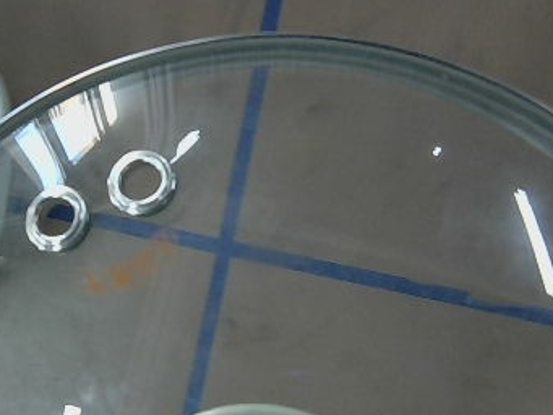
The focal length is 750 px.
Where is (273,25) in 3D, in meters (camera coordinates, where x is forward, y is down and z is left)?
(0.470, -0.111, 0.003)

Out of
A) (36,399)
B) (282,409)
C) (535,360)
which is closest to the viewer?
(282,409)

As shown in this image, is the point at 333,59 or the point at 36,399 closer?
the point at 333,59

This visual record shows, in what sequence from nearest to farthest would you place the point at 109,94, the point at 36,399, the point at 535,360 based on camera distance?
the point at 109,94
the point at 36,399
the point at 535,360

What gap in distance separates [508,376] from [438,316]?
0.058m

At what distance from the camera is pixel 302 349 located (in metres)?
0.405

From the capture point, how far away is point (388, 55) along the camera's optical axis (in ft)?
0.645

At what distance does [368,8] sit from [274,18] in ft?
0.185

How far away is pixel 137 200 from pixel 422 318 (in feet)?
0.829

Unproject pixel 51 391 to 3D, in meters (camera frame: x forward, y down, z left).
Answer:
(0.245, 0.062, 0.076)

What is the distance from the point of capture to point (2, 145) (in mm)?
194

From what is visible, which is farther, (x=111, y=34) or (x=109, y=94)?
(x=111, y=34)

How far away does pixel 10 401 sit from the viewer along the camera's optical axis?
23.2 centimetres

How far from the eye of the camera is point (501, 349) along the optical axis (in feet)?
1.502

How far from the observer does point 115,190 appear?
0.733 ft

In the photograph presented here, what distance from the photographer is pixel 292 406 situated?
0.398m

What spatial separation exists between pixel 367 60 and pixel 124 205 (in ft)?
0.280

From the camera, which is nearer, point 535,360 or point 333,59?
point 333,59

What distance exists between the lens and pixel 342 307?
1.393ft

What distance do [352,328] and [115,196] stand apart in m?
0.232

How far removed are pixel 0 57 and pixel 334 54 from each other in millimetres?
333

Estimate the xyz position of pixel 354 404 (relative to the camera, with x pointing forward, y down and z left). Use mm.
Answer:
(421, 111, -44)

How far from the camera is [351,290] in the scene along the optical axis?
0.449 metres
